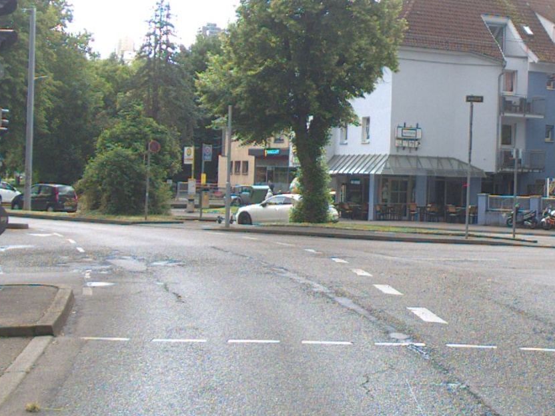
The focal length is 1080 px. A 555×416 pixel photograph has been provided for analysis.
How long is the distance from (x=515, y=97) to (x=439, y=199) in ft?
28.7

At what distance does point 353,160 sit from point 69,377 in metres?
51.4

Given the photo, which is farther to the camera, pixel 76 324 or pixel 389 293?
pixel 389 293

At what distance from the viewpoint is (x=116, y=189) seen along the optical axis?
43.7 metres

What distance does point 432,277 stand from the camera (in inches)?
717

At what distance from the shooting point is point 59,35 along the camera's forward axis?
75323 millimetres

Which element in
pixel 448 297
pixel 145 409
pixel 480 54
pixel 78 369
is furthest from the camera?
pixel 480 54

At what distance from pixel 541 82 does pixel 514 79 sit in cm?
162

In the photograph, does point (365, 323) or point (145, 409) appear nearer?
point (145, 409)

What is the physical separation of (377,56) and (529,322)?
22.4 m

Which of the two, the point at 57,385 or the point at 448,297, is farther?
the point at 448,297

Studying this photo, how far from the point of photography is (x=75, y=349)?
9.75 metres

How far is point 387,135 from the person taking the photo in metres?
56.5

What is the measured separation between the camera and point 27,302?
495 inches

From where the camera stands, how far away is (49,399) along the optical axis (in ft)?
24.7

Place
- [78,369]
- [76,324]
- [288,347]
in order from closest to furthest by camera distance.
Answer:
1. [78,369]
2. [288,347]
3. [76,324]

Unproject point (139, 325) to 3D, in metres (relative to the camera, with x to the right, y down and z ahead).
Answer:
(-1.42, 1.16, 11.41)

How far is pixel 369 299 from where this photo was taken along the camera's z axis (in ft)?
47.2

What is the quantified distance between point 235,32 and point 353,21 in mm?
4063

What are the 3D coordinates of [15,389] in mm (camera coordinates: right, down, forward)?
(-1816, 1204, 7752)

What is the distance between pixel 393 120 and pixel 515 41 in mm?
10006

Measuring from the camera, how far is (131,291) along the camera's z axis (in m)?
15.1

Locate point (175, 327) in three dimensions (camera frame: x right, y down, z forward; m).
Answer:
(-1.06, 1.18, 11.43)
